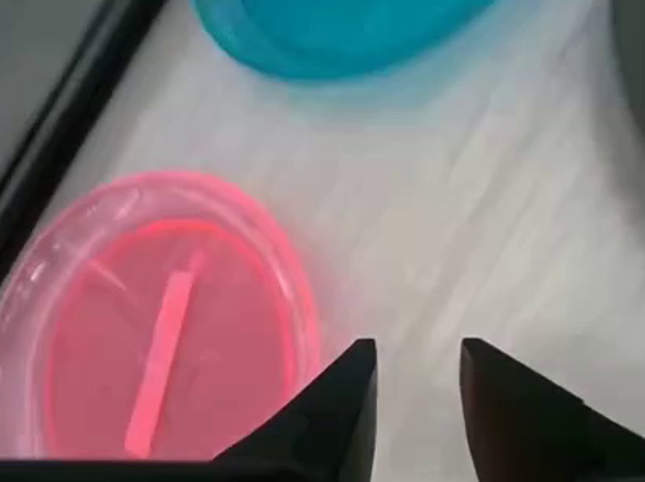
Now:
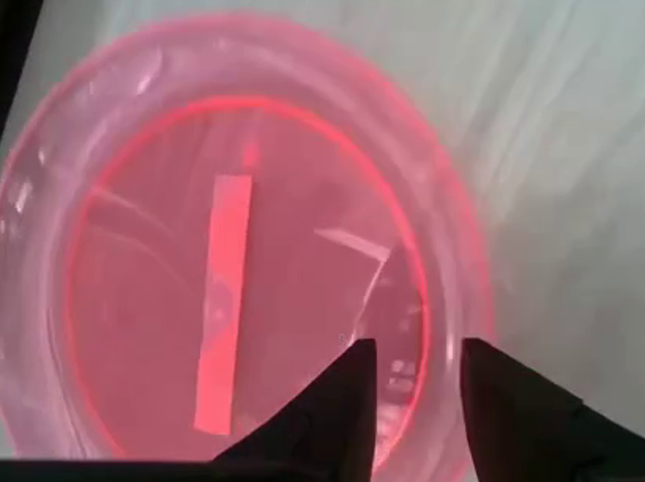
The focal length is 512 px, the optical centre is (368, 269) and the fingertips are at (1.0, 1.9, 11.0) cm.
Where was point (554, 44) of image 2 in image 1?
[383, 221]
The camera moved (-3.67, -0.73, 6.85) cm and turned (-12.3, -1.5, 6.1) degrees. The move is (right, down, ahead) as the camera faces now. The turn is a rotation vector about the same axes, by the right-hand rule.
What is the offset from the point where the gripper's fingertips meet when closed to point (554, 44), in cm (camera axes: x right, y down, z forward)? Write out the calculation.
Same point in image 1: (383, 221)
Lens distortion: small
With the camera's turn undone = (383, 221) rotated by (12.3, 1.5, -6.1) degrees = (386, 104)
Shift in x = 386 − 554 = -168 px
Pixels from centre = 386 − 368 = 18 px
Depth = (focal length × move right − pixels from centre × move ahead) ÷ shift = (512 × (-3.67) − 18 × 6.85) ÷ (-168) = (-1879.04 − 123.3) ÷ (-168) = -2002.34 ÷ (-168) = 11.9 cm
Right of the camera = (x − centre x) × depth ÷ focal length = (554 − 368) × 11.9 ÷ 512 = 4.3 cm
Down from the camera = (y − centre y) × depth ÷ focal length = (44 − 269) × 11.9 ÷ 512 = -5.2 cm
Offset = (right, down, depth) − fingertips = (4.3, -5.2, 11.9) − (1.0, 1.9, 11.0) = (3.3, -7.1, 0.9) cm
Would the fingertips close on that exact spot? no
